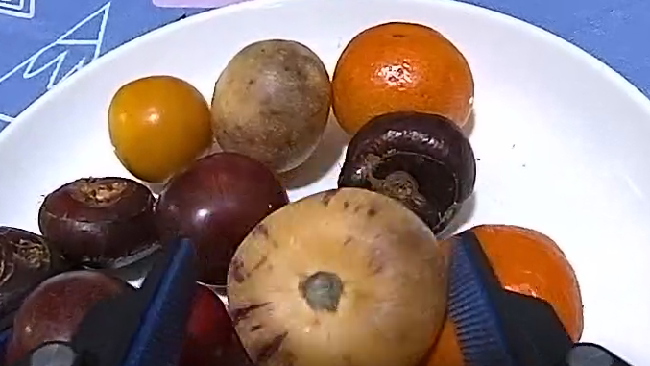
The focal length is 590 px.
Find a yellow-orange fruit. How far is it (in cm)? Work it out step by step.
Location: (160, 126)
Opposite edges: (117, 158), (197, 91)
Size in the image = sqrt((197 - 117)**2 + (158 - 91)**2) = 104 px
Real size ~ 3.6 cm
Depth = focal length * real size / size in the image = 590 * 3.6 / 104 = 20.4 cm
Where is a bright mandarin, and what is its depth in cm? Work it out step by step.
Location: (403, 81)
Opposite edges: (331, 82), (470, 70)
Size in the image = sqrt((470 - 331)**2 + (82 - 70)**2) = 140 px
Real size ~ 4.5 cm
Depth = focal length * real size / size in the image = 590 * 4.5 / 140 = 19.0 cm
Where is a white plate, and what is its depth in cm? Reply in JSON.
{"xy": [629, 172], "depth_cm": 16.6}
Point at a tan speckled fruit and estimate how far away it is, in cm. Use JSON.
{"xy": [336, 287], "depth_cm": 11.3}
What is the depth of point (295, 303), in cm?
11.3
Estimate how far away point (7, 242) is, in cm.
14.3
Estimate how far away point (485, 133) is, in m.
0.204
